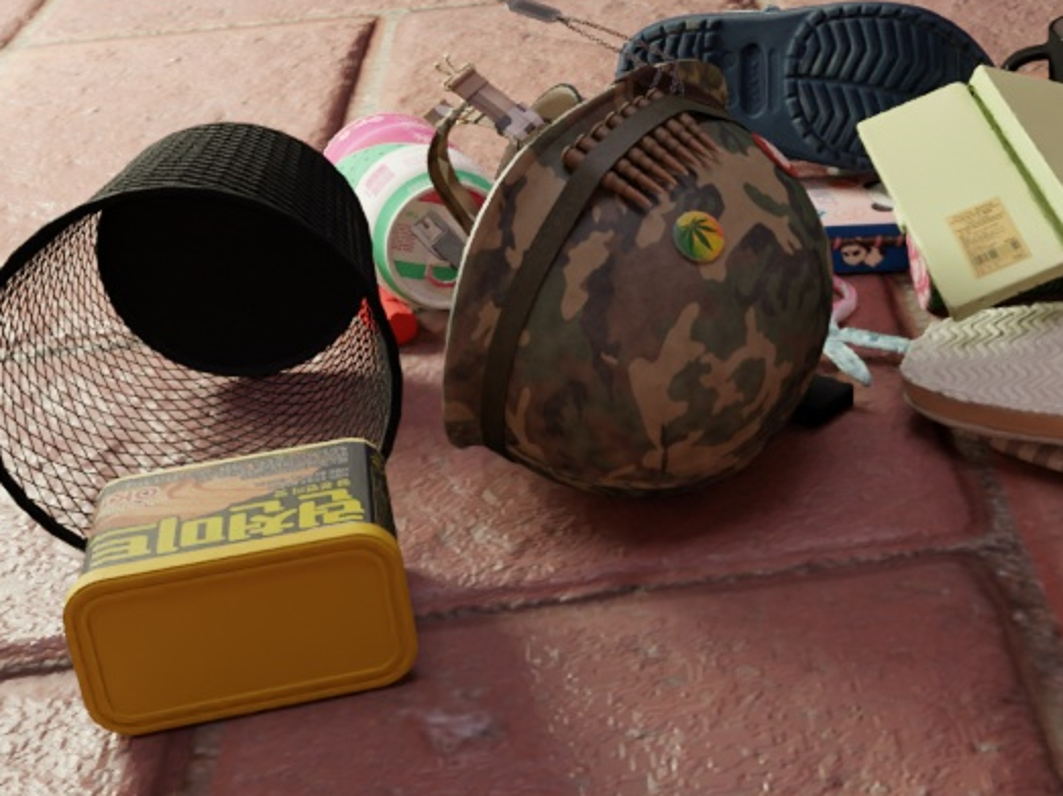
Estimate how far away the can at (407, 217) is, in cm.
111.0
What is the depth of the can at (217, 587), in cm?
78.8
